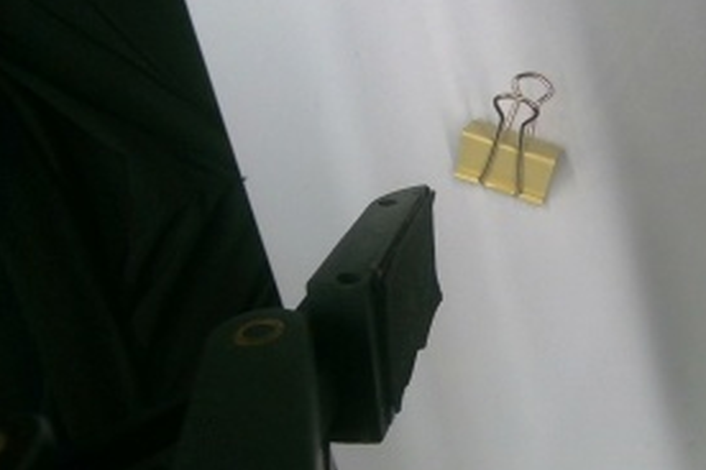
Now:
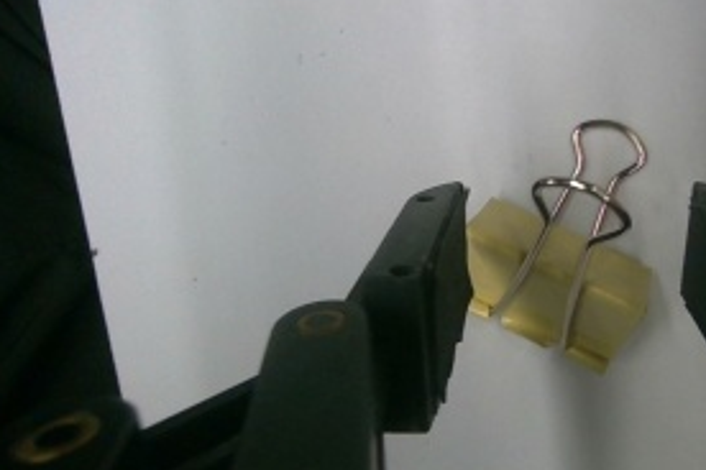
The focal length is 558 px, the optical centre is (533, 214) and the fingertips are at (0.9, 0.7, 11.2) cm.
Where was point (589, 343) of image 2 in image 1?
[530, 186]
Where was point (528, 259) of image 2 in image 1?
[494, 143]
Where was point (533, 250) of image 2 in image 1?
[496, 137]
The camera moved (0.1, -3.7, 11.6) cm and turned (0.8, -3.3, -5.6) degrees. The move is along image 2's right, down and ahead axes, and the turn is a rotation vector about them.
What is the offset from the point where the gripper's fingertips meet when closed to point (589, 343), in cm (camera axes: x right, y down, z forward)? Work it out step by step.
In image 1: (530, 186)
Lens distortion: small
With the camera's turn undone = (530, 186) rotated by (-0.8, 3.3, 5.6) degrees = (564, 195)
Shift in y = 195 - 343 = -148 px
Pixels from centre = 195 - 214 = -19 px
Depth = (focal length * move down - pixels from centre * move ahead) / shift = (558 * (-3.7) - (-19) * 11.6) / (-148) = (-2064.6 - (-220.4)) / (-148) = -1844.2 / (-148) = 12.5 cm
Right of the camera = (x - centre x) * depth / focal length = (589 - 533) * 12.5 / 558 = 1.3 cm
Down from the camera = (y - centre y) * depth / focal length = (343 - 214) * 12.5 / 558 = 2.9 cm
Offset = (right, down, depth) - fingertips = (1.3, 2.9, 12.5) - (0.9, 0.7, 11.2) = (0.4, 2.2, 1.3) cm
Between the fingers? no
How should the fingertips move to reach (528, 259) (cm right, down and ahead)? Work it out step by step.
In image 1: (494, 143)
Lens distortion: small
With the camera's turn undone = (494, 143) rotated by (-0.8, 3.3, 5.6) degrees = (533, 149)
Shift in y = 149 - 259 = -110 px
Pixels from centre = 149 - 214 = -65 px
Depth = (focal length * move down - pixels from centre * move ahead) / shift = (558 * (-3.7) - (-65) * 11.6) / (-110) = (-2064.6 - (-754)) / (-110) = -1310.6 / (-110) = 11.9 cm
Right of the camera = (x - centre x) * depth / focal length = (528 - 533) * 11.9 / 558 = -0.1 cm
Down from the camera = (y - centre y) * depth / focal length = (259 - 214) * 11.9 / 558 = 1.0 cm
Offset = (right, down, depth) - fingertips = (-0.1, 1.0, 11.9) - (0.9, 0.7, 11.2) = (-1.0, 0.3, 0.7) cm
Between the fingers? maybe
